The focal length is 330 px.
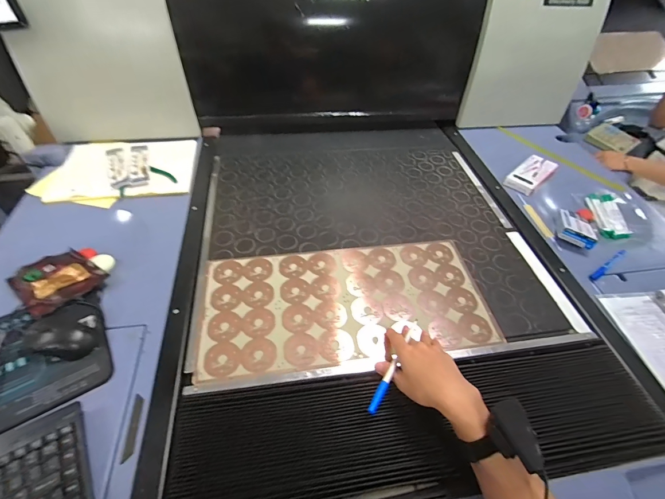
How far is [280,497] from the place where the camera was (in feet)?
1.423

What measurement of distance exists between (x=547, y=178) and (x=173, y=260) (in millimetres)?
928

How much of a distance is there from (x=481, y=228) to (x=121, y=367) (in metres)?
0.748

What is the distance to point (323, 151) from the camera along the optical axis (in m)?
0.940

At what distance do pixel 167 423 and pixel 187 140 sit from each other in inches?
29.81

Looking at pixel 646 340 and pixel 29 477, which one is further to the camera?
pixel 646 340

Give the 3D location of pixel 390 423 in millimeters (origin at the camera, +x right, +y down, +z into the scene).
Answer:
(84, 251, 485)

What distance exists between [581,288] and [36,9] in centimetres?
129.3

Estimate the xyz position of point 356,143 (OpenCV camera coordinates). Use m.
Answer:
(0.069, -0.310, 0.974)

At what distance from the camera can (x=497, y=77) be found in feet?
3.770

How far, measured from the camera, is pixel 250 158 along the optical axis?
2.999ft

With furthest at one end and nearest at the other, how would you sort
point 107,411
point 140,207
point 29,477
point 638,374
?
point 140,207 > point 638,374 > point 107,411 > point 29,477

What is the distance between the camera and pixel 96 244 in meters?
0.697

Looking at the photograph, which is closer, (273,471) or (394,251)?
(273,471)

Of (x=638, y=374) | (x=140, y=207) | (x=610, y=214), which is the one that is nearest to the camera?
(x=638, y=374)

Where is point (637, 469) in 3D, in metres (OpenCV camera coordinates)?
(0.431, 0.310, 0.472)

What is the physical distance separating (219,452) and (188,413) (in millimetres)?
71

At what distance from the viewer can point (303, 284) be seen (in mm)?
641

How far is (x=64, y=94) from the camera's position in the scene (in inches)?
32.99

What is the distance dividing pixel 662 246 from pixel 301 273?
0.822 m

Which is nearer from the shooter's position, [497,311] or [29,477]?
[29,477]

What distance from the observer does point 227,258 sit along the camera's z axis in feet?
2.211

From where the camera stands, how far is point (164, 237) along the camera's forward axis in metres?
0.715
